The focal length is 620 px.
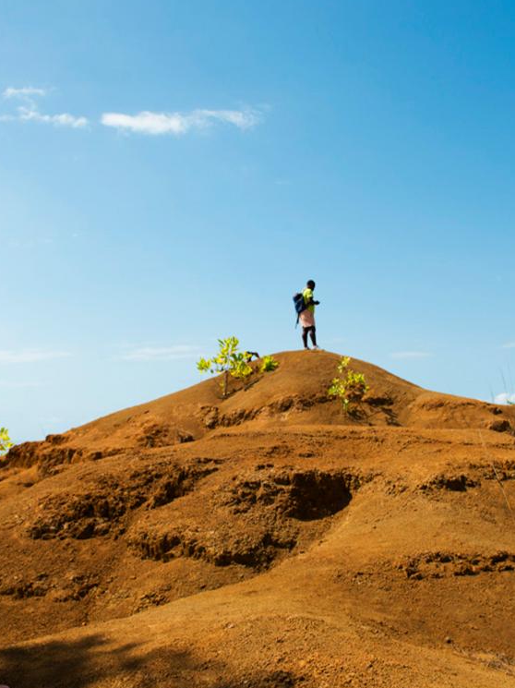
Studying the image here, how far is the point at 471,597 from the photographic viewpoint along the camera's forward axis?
20.0 ft

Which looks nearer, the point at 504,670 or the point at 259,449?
the point at 504,670

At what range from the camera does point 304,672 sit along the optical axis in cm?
400

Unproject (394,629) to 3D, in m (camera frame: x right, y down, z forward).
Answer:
(1.17, 2.45, 5.28)

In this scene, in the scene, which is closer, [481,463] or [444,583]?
[444,583]

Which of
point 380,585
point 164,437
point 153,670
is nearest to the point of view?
point 153,670

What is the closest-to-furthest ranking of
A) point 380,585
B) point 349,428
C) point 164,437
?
point 380,585 < point 349,428 < point 164,437

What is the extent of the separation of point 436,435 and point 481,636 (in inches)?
208

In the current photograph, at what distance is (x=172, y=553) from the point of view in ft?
25.4

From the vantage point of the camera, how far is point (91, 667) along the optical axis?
174 inches

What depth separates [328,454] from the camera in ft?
31.6

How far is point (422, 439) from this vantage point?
33.6 feet

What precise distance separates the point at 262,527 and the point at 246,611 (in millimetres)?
2670

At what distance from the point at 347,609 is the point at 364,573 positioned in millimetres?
959

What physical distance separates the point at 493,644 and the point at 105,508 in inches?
214

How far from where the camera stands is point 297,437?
10391 millimetres

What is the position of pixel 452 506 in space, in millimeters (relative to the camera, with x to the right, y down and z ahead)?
(2547, 2126, 8050)

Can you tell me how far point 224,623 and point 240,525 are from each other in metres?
3.06

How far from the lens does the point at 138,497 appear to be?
8.93 meters

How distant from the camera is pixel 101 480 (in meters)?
9.36

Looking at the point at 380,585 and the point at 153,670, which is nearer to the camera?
the point at 153,670

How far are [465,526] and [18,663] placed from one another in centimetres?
512

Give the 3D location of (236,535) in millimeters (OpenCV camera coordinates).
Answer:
(-259, 2387, 7695)
